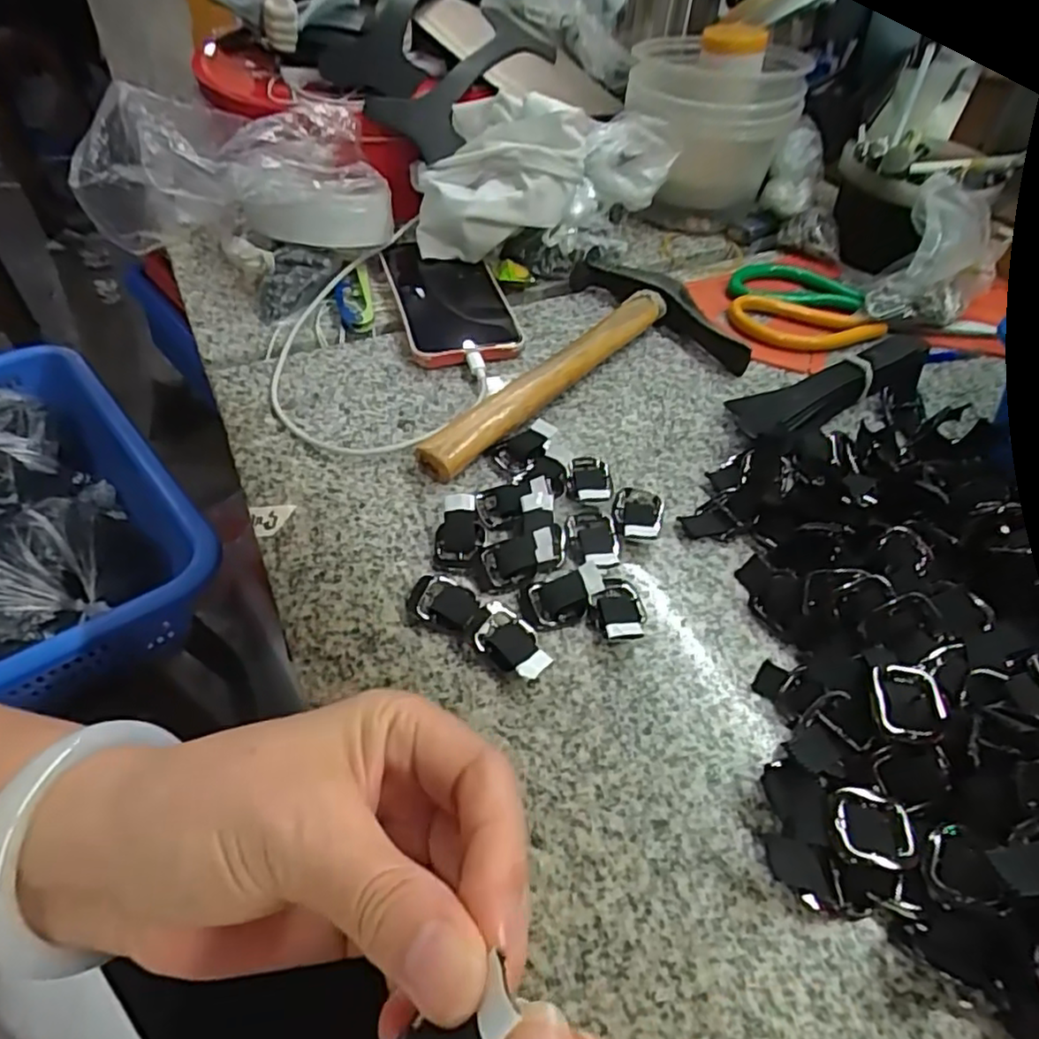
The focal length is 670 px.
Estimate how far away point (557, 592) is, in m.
0.303
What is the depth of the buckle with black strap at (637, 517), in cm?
34.7
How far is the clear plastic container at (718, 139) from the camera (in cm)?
54.7
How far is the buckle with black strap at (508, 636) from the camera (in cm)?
29.3
